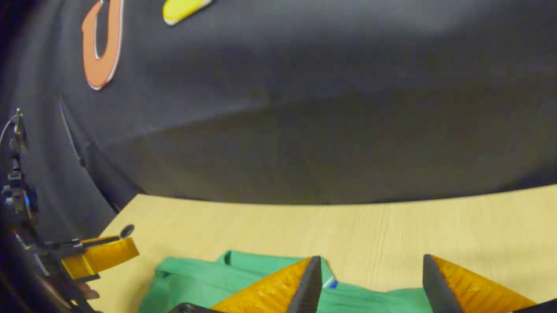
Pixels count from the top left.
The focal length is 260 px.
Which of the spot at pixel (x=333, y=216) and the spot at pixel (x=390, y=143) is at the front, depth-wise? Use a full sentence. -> In the depth comparison of the spot at pixel (x=333, y=216) and the spot at pixel (x=390, y=143), the closer one is the spot at pixel (x=390, y=143).
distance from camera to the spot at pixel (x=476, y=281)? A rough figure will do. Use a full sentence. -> From where the picture was taken, the spot at pixel (x=476, y=281) is about 75 millimeters away.
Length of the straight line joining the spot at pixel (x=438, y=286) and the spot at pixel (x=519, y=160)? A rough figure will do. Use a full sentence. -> The spot at pixel (x=438, y=286) and the spot at pixel (x=519, y=160) sit about 242 millimeters from each other.
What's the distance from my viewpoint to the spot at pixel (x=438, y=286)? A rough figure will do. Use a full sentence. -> Judging by eye, the spot at pixel (x=438, y=286) is 85 millimeters from the camera.
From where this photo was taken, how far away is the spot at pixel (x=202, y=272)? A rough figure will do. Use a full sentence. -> The range from the camera to the spot at pixel (x=202, y=272) is 317 millimeters.
